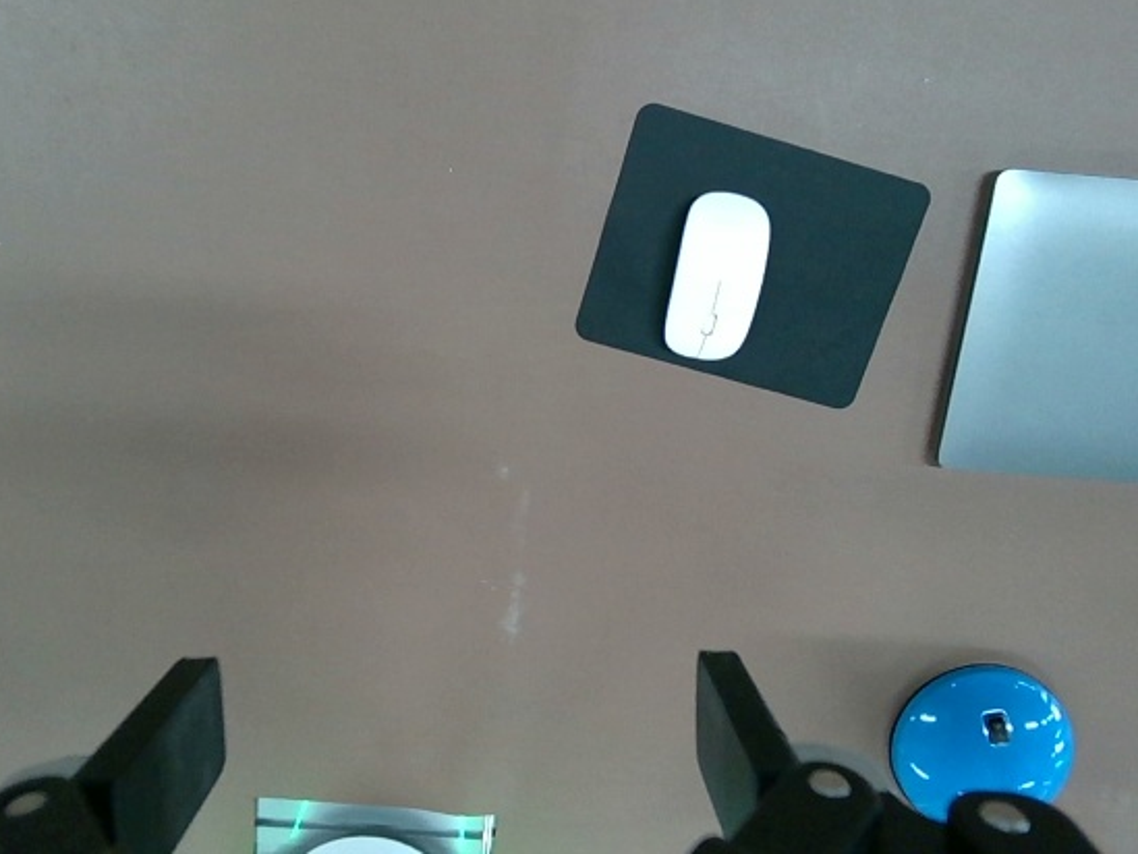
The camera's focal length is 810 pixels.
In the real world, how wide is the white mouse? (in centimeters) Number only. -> 5.6
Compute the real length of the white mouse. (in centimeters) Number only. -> 11.0
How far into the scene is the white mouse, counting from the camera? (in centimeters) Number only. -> 52.1
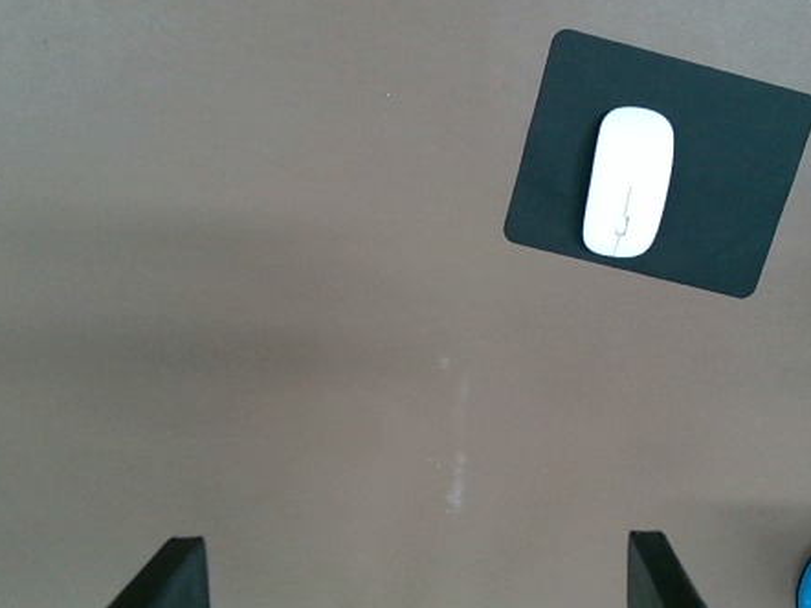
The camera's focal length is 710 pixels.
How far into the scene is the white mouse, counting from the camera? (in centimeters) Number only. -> 51.7
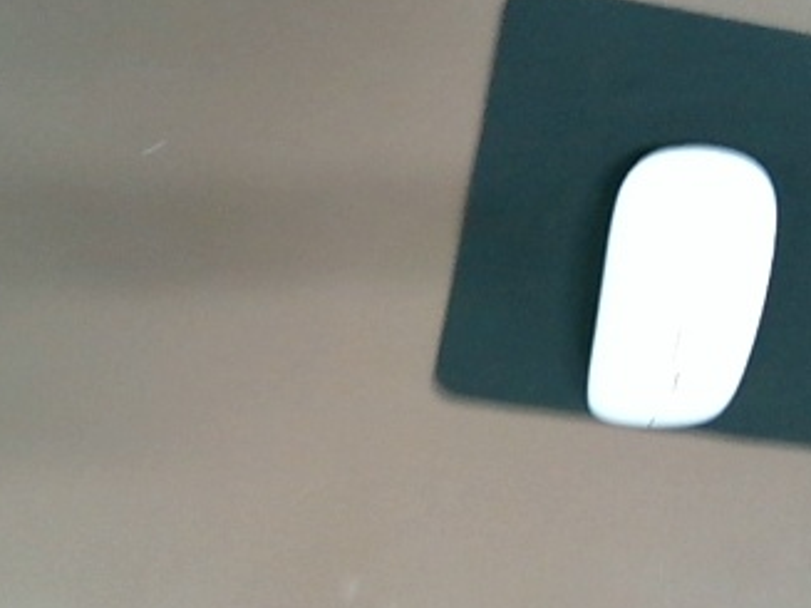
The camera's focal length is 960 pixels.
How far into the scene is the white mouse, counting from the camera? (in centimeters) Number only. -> 32.6
